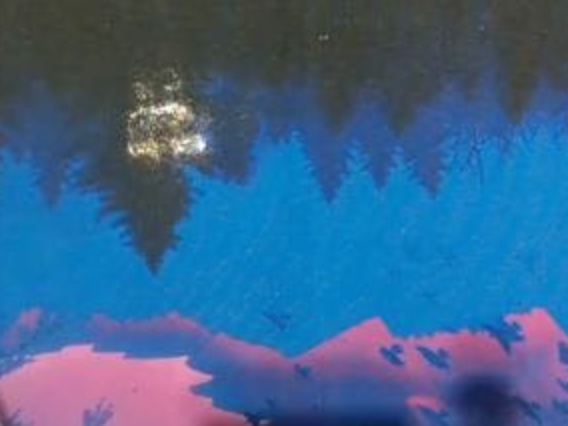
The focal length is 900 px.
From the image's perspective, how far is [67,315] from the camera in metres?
0.419

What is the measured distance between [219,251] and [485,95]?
145 millimetres

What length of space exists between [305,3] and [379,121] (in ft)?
0.214

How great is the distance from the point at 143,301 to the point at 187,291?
2.1cm

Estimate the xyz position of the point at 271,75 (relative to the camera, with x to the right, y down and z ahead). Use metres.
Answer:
(-0.006, -0.065, 0.431)

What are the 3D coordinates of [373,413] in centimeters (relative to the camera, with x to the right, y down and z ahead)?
(4.2, 9.5, 43.0)

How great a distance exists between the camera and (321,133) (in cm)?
43.2

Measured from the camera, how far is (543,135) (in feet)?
1.453

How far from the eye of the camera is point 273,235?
429mm

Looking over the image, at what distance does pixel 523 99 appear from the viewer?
44.2 centimetres

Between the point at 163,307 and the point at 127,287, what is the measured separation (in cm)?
2.0

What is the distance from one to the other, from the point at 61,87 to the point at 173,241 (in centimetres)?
9.0

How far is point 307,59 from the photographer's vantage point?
433 millimetres

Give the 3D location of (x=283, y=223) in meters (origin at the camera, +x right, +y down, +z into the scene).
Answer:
(-0.001, 0.005, 0.429)

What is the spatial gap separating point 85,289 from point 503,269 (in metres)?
0.198

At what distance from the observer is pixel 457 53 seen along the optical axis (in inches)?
17.33

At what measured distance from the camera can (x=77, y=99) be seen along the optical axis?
1.386 ft

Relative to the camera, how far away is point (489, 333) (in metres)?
0.437
